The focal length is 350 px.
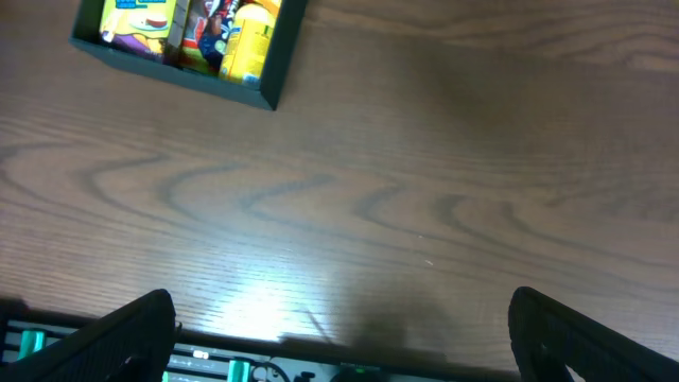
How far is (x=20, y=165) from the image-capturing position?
40.9 cm

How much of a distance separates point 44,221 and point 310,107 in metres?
0.346

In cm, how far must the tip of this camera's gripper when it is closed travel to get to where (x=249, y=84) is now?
31.9

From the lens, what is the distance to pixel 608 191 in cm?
41.0

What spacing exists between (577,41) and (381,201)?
0.308 metres

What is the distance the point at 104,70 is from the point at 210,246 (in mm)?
249

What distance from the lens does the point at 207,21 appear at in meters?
0.388

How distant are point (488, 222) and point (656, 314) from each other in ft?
0.749

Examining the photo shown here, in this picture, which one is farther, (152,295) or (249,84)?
(249,84)

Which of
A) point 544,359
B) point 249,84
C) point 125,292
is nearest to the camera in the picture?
point 544,359

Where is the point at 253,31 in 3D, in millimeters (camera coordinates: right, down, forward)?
(-88, -167, 361)

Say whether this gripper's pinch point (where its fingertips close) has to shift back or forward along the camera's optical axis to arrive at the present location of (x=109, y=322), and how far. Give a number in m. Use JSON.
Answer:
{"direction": "back", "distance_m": 0.022}

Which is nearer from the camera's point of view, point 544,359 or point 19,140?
point 544,359

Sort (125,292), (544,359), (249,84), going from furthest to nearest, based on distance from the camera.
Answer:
1. (125,292)
2. (249,84)
3. (544,359)

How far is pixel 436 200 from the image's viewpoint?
1.344 feet

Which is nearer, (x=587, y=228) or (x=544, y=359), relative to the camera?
(x=544, y=359)

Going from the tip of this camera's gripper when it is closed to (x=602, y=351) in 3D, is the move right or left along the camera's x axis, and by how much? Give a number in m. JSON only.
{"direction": "right", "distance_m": 0.049}

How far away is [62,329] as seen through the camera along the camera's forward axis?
1.270ft

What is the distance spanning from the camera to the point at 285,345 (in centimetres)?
40.5

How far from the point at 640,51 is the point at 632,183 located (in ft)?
0.526

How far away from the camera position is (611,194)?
410mm

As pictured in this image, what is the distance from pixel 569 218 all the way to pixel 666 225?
11.8 cm

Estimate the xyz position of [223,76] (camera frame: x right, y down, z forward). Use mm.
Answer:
(-124, -124, 377)

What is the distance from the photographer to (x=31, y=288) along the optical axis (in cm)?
40.6

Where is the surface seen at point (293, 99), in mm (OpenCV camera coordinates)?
(-51, -108, 412)

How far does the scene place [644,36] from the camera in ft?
1.360

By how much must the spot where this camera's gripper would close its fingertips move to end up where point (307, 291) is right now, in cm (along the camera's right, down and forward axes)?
(-3.4, 8.5, 31.2)
